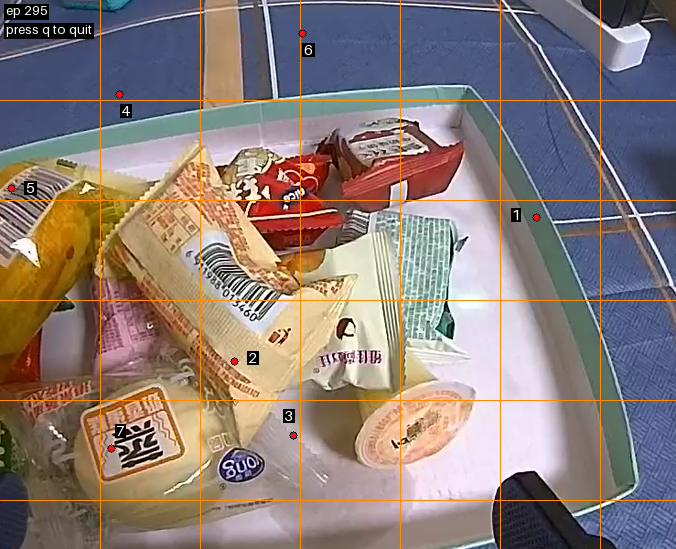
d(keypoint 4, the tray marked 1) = 11 inches.
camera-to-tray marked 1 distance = 10 inches.
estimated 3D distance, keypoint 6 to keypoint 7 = 13 inches.
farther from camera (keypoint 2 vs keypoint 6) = Keypoint 6.
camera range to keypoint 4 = 14 inches.
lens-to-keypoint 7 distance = 6 inches.
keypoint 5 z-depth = 7 inches.
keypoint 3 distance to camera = 9 inches.
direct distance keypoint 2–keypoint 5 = 4 inches.
